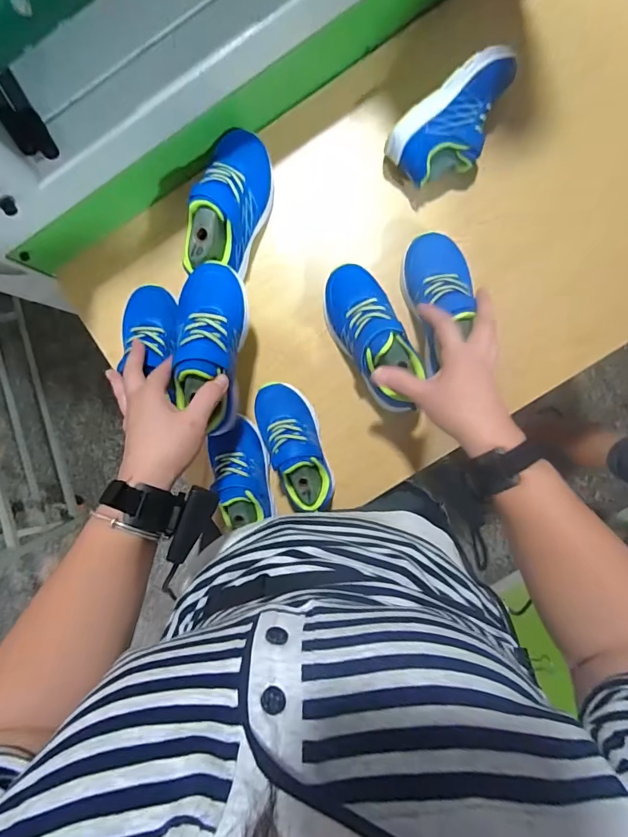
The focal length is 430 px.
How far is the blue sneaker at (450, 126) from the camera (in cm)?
49.4
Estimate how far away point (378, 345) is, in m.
0.470
